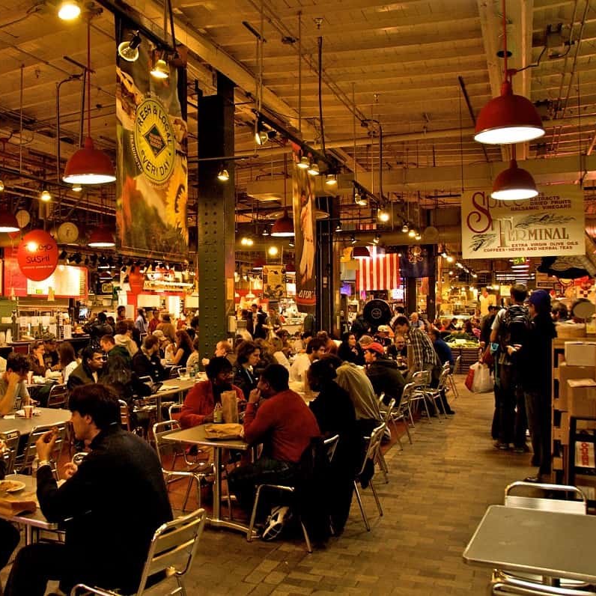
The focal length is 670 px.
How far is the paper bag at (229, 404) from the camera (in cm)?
589.5
